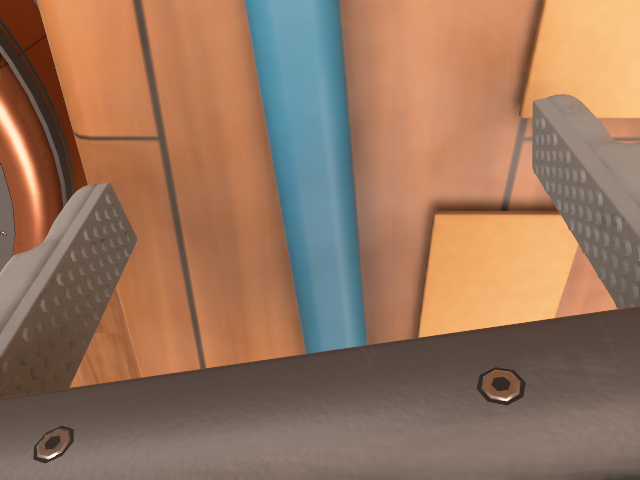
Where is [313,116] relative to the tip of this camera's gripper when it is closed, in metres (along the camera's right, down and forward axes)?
(-0.001, -0.015, -0.001)

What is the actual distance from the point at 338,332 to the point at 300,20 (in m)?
0.105

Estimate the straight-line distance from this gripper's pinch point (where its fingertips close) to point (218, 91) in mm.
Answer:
42

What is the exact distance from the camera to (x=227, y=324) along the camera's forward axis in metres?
0.220

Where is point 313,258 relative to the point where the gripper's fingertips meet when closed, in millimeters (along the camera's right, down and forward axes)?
(-2, 23, 27)

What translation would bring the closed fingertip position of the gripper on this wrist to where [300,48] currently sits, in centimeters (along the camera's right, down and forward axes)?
(-0.5, -3.0, -1.1)

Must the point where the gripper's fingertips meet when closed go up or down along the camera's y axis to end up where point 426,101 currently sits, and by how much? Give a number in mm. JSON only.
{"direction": "up", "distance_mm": 23}

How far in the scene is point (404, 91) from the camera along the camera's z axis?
165mm

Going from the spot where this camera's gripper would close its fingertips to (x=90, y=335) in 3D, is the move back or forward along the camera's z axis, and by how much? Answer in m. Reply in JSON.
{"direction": "back", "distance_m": 0.020}

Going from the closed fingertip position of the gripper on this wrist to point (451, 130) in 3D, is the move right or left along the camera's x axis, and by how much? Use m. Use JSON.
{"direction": "right", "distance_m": 0.040}

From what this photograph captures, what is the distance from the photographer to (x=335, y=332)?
0.197 meters

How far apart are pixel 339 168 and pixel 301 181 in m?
0.011

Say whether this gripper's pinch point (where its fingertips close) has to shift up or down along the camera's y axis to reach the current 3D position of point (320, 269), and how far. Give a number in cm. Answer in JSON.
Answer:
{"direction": "down", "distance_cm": 2.7}

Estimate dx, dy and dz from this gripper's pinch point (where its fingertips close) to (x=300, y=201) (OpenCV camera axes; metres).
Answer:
(-0.005, 0.006, 0.015)

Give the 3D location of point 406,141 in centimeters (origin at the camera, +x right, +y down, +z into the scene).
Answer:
(2.7, -3.0, 17.4)

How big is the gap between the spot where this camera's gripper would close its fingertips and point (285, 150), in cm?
1.3

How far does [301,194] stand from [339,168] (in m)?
0.014

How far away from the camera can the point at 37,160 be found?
1.881 feet

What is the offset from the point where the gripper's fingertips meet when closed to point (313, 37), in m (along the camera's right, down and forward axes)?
(-0.001, -0.032, -0.013)

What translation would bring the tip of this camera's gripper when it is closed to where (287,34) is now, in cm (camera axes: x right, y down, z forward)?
(-0.8, -3.3, -1.3)
